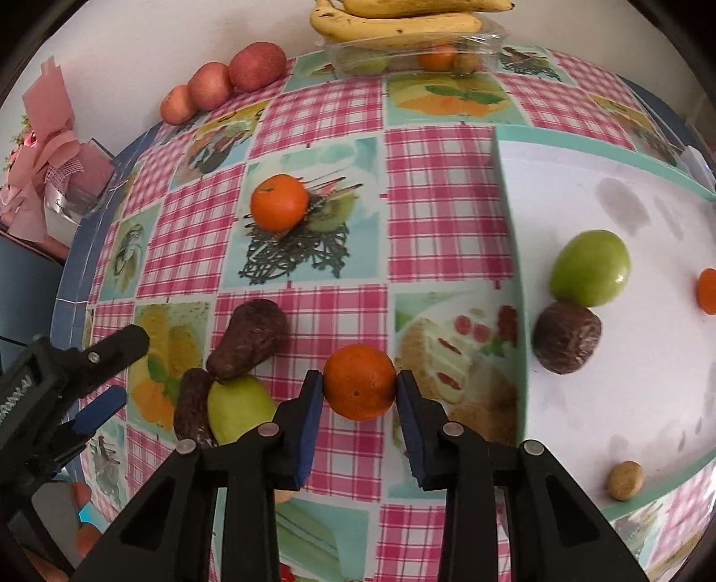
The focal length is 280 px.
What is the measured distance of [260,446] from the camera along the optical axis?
2.69 inches

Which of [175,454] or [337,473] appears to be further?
[337,473]

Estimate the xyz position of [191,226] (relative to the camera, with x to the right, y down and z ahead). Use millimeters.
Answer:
(-151, -74, 211)

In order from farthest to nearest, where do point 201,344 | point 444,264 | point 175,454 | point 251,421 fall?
point 201,344
point 444,264
point 251,421
point 175,454

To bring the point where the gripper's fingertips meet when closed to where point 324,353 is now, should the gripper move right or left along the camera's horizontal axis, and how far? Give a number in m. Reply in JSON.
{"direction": "left", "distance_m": 0.019}

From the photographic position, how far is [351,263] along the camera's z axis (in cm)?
16.1

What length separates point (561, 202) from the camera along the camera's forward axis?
13.2cm

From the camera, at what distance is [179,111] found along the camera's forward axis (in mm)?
271

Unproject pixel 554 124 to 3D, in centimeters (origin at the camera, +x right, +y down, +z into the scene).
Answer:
(16.2, -15.0, 14.3)

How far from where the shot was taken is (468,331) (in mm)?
135

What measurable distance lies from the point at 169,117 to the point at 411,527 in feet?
1.810

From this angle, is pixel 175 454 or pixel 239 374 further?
pixel 239 374

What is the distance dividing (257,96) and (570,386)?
421mm

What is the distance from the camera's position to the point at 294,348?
156mm

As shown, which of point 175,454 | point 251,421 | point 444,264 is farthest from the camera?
point 444,264

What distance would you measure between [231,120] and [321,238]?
0.759 ft

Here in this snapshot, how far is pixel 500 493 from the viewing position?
10.3 centimetres

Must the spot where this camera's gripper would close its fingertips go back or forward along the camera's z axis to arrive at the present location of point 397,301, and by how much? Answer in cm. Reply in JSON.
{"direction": "forward", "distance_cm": 1.9}

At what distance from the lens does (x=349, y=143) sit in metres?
0.183

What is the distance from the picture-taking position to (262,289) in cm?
17.2

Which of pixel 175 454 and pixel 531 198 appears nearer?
pixel 175 454

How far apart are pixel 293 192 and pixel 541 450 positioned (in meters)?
0.177

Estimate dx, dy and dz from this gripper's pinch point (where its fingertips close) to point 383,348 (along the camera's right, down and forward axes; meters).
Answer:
(0.013, -0.015, 0.015)

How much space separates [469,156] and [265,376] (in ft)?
0.648

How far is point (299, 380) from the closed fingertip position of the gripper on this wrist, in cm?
4.1

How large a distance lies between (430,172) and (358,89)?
138mm

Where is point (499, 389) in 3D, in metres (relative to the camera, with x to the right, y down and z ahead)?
(0.074, 0.042, 0.124)
